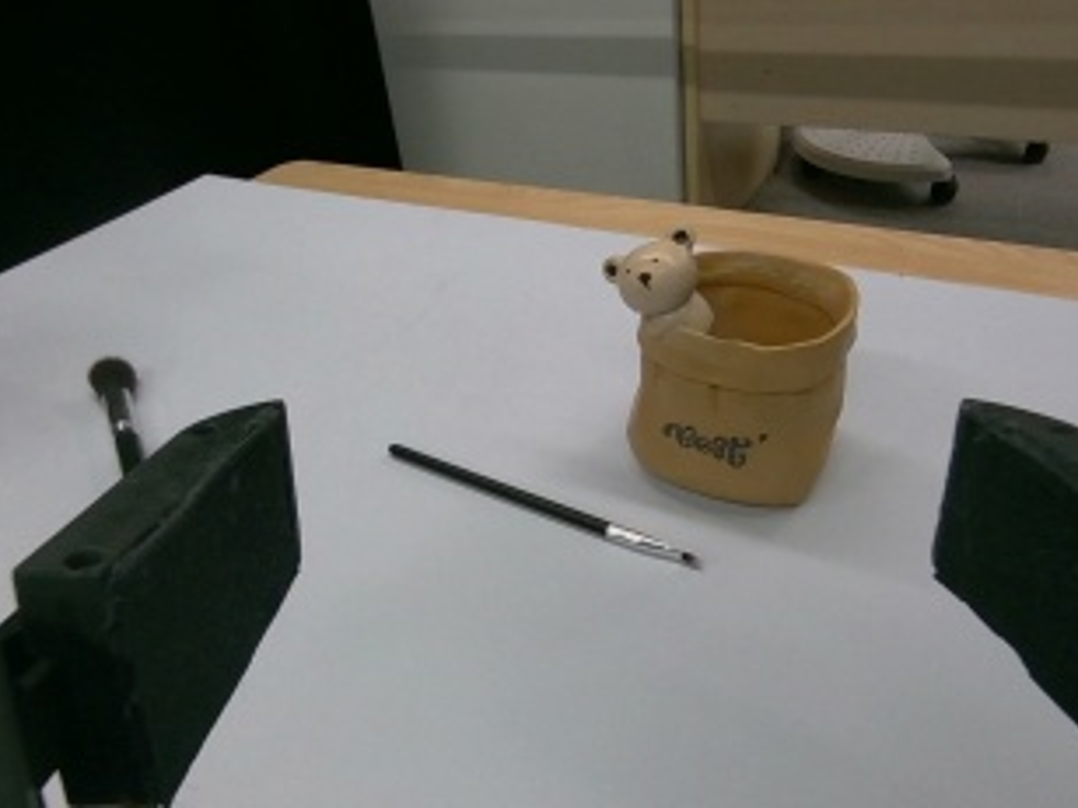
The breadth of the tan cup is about three inches.
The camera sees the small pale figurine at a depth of ten inches.
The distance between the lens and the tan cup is ten inches.
